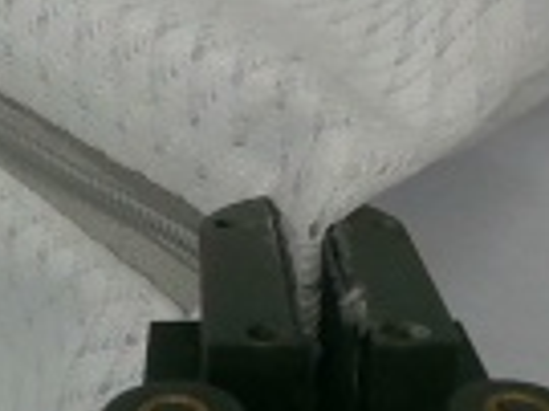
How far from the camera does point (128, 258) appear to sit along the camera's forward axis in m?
0.119

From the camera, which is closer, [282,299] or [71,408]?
[282,299]

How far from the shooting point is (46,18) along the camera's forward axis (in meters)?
0.122

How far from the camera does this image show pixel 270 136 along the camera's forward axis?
11.1 centimetres

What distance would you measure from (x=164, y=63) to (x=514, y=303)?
71mm

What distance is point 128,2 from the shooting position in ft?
0.394

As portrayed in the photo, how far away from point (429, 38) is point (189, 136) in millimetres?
41

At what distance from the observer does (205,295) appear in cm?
8.3

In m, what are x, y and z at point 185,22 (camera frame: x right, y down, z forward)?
(-0.012, -0.024, 0.116)

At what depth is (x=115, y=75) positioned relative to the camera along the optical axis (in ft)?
0.386

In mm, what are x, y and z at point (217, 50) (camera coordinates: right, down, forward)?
(-7, -19, 113)

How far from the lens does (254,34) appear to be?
0.387 ft

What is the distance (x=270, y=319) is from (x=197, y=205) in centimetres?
3.9

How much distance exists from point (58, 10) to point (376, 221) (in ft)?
0.178

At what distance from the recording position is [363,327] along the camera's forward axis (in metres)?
0.078

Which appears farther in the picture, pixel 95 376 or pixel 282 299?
pixel 95 376

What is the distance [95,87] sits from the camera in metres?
0.119

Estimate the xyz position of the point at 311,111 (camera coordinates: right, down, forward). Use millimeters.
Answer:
(4, -11, 110)

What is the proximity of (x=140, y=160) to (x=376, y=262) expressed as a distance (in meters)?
0.042

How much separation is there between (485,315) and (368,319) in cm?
7.3
